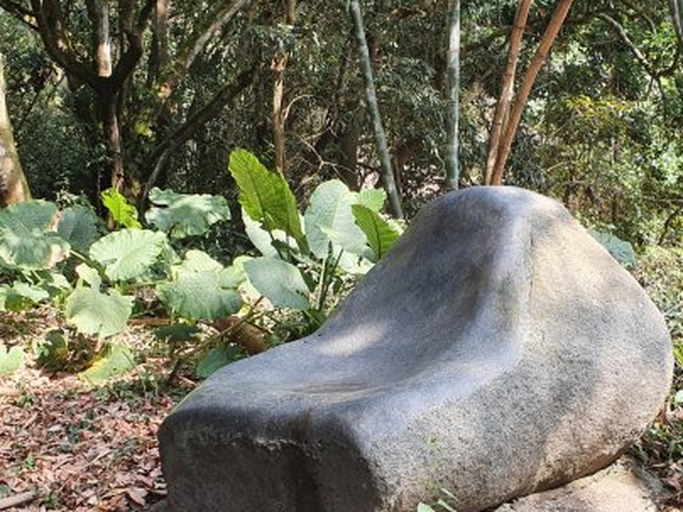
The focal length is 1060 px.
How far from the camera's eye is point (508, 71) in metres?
4.81

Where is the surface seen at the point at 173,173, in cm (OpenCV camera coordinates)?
(-164, -81, 1047)

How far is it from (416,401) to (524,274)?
668mm

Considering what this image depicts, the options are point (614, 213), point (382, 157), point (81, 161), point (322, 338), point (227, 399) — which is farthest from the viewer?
point (81, 161)

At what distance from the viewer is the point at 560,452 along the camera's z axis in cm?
320

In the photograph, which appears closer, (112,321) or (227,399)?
(227,399)

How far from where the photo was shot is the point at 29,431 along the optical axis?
4409mm

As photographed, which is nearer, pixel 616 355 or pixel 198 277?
pixel 616 355

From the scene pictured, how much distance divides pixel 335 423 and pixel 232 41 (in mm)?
6706

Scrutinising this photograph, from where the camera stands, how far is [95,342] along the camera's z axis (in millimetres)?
5251

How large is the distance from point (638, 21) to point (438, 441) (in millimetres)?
7304

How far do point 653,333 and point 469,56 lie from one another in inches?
249

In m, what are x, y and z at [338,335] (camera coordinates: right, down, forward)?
(-0.01, 0.29, 3.81)

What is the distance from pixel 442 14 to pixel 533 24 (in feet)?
2.64

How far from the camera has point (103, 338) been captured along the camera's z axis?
519cm

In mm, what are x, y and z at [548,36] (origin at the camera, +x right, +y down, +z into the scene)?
(907, -962, 4649)

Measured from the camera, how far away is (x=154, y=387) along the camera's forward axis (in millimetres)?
4714

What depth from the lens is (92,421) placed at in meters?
4.46

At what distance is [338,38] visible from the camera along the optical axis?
859 cm

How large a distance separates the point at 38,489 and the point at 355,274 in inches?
68.9

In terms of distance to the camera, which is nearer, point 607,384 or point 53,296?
point 607,384

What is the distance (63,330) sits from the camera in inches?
217

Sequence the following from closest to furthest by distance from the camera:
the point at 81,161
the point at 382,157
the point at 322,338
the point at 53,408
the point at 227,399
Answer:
the point at 227,399
the point at 322,338
the point at 53,408
the point at 382,157
the point at 81,161
